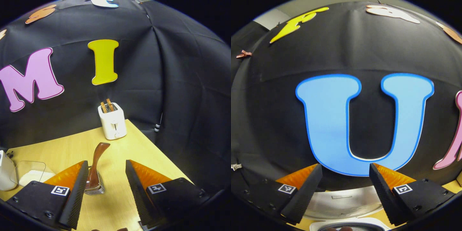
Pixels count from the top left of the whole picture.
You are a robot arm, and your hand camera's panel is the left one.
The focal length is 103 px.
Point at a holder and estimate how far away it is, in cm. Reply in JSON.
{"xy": [94, 187], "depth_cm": 22.8}
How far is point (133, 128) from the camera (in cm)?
58.7
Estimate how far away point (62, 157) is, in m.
0.481
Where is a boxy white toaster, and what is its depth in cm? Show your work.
Location: (113, 121)
Edges: (102, 123), (124, 118)
Apparent size = √((124 − 102)² + (123 − 118)²) = 23 px
Real size ≈ 11.3 cm
Depth = focal length × real size / apparent size = 103 × 11.3 / 23 = 50.6 cm
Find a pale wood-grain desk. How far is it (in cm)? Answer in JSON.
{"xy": [76, 150], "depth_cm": 51.8}
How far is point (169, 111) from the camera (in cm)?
52.0
